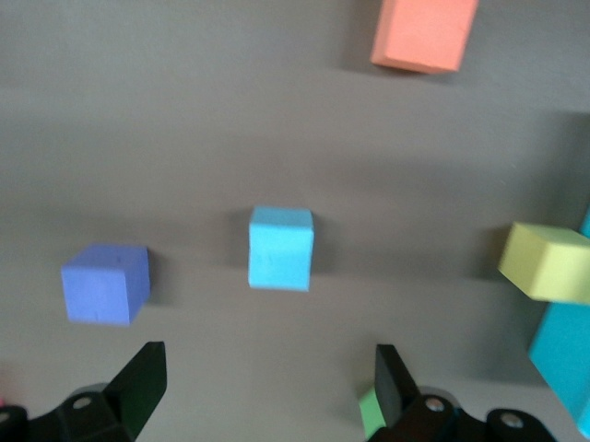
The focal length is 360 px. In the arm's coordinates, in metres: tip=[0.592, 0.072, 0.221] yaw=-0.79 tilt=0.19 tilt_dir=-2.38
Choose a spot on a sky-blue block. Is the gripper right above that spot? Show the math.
Sky-blue block: pixel (281, 230)
Where the gripper would land: (283, 230)
Gap right in the image ≈ -0.002 m
Gap up in the image ≈ -0.001 m
Image right, in the arm's axes = (cos(yaw), sin(yaw)) = (cos(-0.79), sin(-0.79)) = (0.704, -0.710)
Image up, in the arm's axes = (-sin(yaw), cos(yaw)) = (0.710, 0.704)
Move = gap right × image right + gap up × image up = -0.002 × (0.704, -0.710) + (-0.001) × (0.710, 0.704) = (-0.002, 0.001) m
New position = tip + move = (0.592, 0.072) + (-0.002, 0.001) = (0.590, 0.073) m
Length of the move = √((-0.002)² + 0.001²) = 0.002 m
Lined up (within 0.02 m)? 0.002 < 0.02, so yes
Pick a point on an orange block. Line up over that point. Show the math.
Orange block: pixel (422, 34)
Where the gripper would land: (283, 230)
Gap right in the image ≈ 0.110 m
Gap up in the image ≈ 0.161 m
Image right, in the arm's axes = (cos(yaw), sin(yaw)) = (cos(-0.79), sin(-0.79)) = (0.704, -0.710)
Image up, in the arm's axes = (-sin(yaw), cos(yaw)) = (0.710, 0.704)
Move = gap right × image right + gap up × image up = 0.110 × (0.704, -0.710) + 0.161 × (0.710, 0.704) = (0.192, 0.035) m
New position = tip + move = (0.592, 0.072) + (0.192, 0.035) = (0.784, 0.107) m
Length of the move = √(0.192² + 0.035²) = 0.195 m
Lined up already (within 0.02 m)? 0.195 ≥ 0.02, so no
